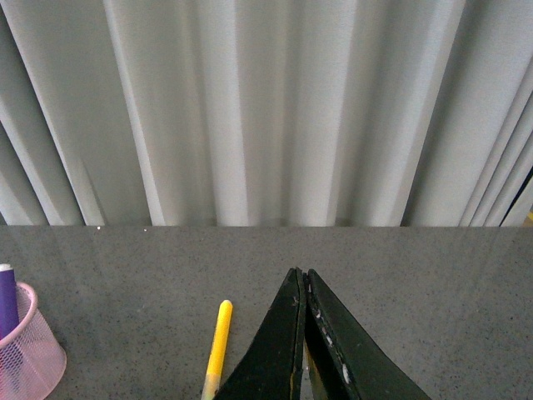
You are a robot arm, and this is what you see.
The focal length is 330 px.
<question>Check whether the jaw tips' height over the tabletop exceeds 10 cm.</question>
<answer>yes</answer>
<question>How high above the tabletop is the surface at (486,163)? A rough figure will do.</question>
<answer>13 cm</answer>
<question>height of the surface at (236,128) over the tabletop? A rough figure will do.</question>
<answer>18 cm</answer>
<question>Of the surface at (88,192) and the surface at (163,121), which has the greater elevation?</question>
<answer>the surface at (163,121)</answer>
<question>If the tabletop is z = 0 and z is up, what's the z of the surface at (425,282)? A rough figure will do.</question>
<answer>0 cm</answer>
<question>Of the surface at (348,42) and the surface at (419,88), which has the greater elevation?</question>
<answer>the surface at (348,42)</answer>
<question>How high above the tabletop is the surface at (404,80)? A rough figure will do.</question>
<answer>25 cm</answer>
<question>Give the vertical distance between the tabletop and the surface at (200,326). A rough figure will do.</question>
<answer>0 cm</answer>
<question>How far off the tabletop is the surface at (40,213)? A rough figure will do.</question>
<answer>2 cm</answer>
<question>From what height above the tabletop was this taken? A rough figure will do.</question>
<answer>33 cm</answer>
